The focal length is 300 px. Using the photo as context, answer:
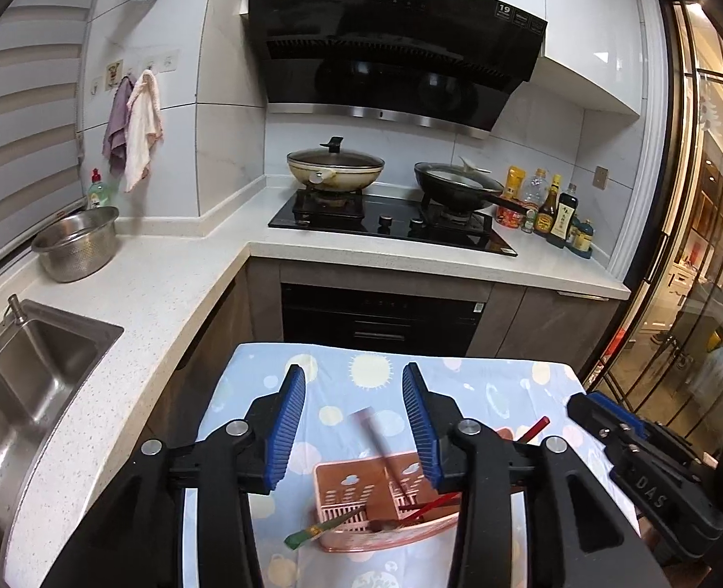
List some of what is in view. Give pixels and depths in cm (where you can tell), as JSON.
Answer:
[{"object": "steel sink", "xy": [26, 381]}, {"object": "glass door", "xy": [692, 269]}, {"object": "stove", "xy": [391, 220], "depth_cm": 85.0}, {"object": "pink slotted utensil basket", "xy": [366, 492], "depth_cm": 25.5}, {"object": "green-tipped chopstick", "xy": [323, 529], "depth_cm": 13.1}, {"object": "blurred grey utensil", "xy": [381, 441], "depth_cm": 37.0}]

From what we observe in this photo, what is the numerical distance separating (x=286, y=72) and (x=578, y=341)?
4.836ft

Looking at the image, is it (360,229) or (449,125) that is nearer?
(360,229)

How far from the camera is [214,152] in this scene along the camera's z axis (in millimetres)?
688

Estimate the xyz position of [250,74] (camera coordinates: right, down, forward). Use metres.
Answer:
(-0.370, -0.745, 0.759)

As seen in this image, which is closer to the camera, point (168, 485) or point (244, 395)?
point (168, 485)

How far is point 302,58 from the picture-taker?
77.2cm

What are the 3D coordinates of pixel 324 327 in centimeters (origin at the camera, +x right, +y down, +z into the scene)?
(-10.9, 9.8, 87.9)

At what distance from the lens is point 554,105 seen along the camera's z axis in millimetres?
955

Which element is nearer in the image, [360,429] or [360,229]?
[360,429]

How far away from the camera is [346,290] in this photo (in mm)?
804

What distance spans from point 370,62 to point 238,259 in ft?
2.595

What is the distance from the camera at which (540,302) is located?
0.824 meters

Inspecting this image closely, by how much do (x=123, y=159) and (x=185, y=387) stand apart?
2.016 feet

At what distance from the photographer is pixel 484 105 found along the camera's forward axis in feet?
2.915

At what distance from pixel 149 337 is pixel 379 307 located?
59.7cm

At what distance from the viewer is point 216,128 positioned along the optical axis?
0.659 meters

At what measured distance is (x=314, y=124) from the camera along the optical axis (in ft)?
3.484
